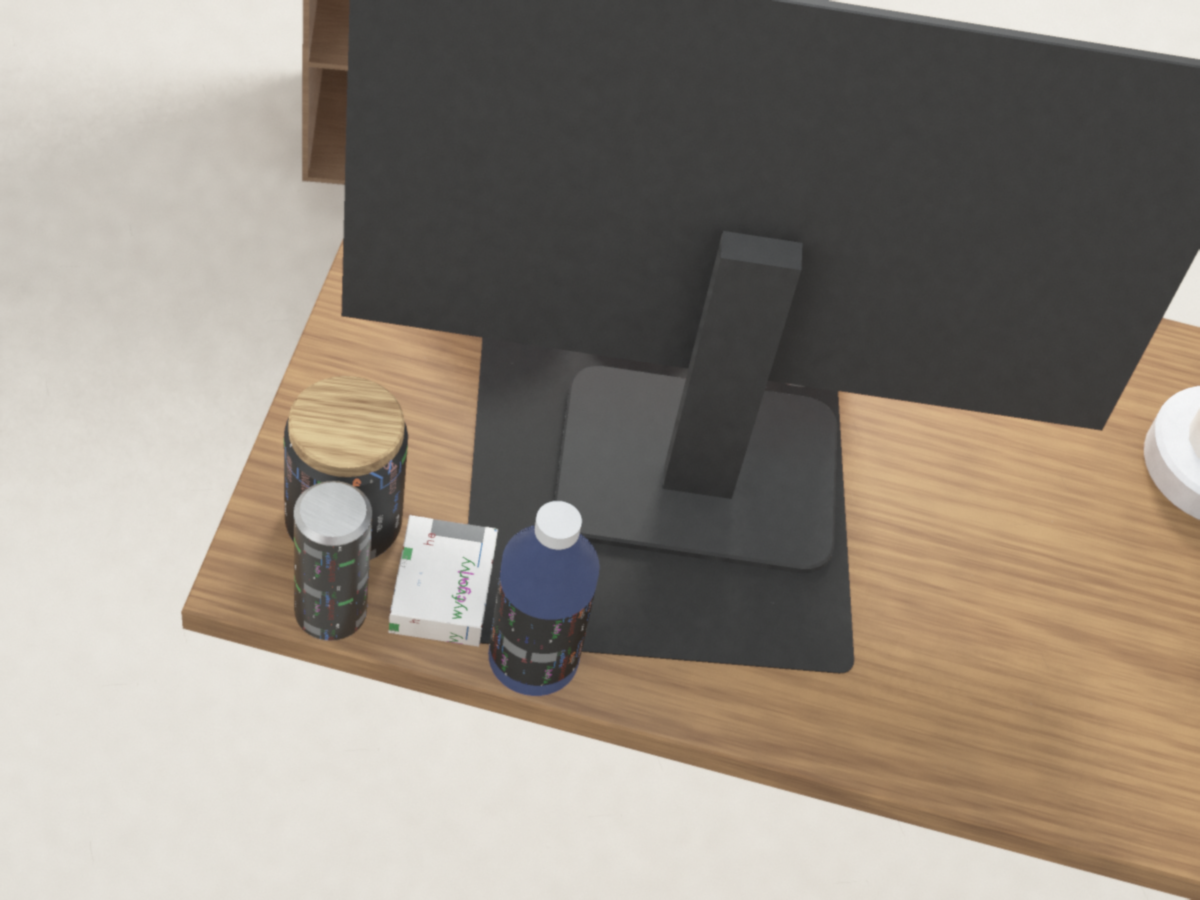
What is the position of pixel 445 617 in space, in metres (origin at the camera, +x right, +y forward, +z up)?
(-0.112, 1.443, -0.121)

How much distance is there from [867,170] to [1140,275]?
210 millimetres

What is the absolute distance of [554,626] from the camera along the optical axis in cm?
136.8

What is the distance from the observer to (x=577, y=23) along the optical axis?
1225 millimetres

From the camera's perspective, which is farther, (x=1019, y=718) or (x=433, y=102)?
(x=1019, y=718)

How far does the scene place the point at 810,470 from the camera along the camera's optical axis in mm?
1585

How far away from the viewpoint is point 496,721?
2.285 metres

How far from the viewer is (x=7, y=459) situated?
2.416 metres

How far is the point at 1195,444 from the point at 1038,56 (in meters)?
0.511

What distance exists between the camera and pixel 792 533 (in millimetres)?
1546

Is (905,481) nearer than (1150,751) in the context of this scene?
No

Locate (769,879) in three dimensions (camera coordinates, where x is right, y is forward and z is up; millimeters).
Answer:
(188, 2209, -476)

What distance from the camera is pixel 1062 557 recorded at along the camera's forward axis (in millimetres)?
1579

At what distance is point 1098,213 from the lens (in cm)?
131.3

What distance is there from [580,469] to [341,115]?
4.582 feet

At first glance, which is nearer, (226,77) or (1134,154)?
(1134,154)

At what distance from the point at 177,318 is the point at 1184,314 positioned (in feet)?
4.545
